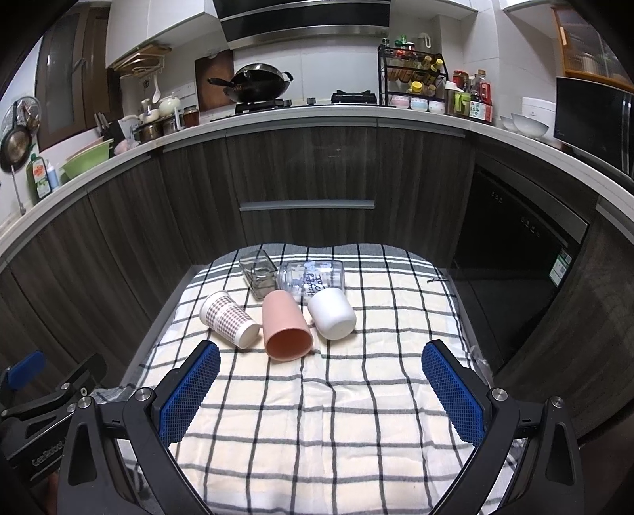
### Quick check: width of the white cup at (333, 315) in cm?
6.2

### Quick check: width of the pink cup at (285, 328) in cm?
6.4

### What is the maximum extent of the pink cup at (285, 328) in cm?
11.5

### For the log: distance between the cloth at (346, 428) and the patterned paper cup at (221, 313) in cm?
25.7

